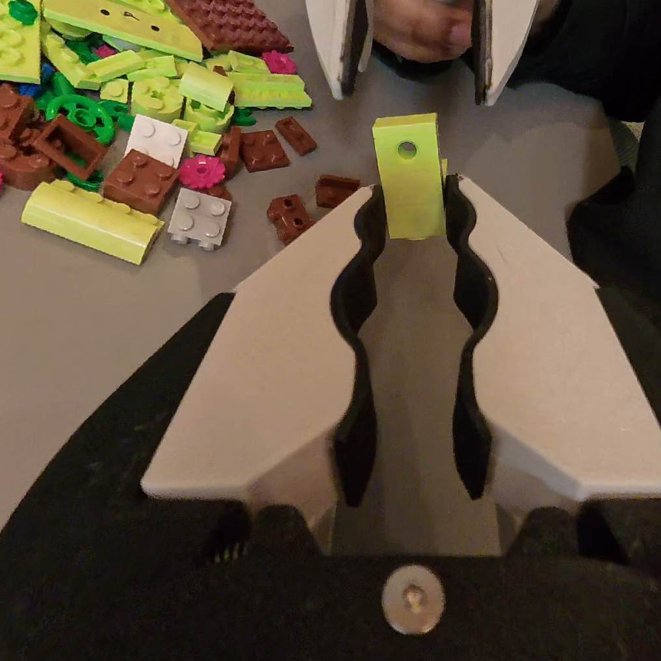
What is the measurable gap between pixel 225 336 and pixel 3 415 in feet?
0.269

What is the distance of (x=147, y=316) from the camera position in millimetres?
164

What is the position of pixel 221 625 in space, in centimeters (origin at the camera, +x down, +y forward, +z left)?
(2.6, 5.6, 0.9)

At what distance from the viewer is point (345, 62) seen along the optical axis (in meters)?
0.117

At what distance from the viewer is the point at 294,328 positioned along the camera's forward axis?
0.091 meters

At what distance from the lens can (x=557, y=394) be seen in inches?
2.90

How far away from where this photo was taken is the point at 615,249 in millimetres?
221

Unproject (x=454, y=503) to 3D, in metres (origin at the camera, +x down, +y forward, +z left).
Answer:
(0.053, 0.172, -0.041)

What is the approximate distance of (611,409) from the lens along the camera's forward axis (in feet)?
0.232

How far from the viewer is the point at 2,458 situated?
5.60 inches

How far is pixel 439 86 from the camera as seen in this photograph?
25.7cm

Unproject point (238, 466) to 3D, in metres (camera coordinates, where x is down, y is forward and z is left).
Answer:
(0.016, 0.073, 0.010)

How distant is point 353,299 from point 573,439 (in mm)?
48

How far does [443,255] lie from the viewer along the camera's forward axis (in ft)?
0.692

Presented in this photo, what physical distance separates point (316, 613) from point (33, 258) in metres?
0.140

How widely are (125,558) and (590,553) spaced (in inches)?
2.10
